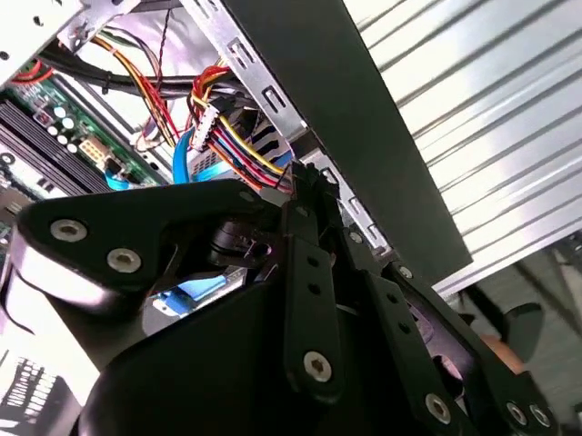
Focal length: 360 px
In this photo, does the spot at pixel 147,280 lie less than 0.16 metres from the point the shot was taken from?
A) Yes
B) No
A)

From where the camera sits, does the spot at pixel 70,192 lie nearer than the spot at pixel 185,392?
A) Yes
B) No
B)

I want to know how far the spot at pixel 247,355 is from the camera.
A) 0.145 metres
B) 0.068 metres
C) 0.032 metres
B)

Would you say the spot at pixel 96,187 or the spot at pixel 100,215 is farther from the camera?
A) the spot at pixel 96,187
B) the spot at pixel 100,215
A)

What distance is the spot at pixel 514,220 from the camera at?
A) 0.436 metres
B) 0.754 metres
A)

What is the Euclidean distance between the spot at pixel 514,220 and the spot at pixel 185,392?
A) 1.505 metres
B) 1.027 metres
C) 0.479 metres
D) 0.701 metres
C)

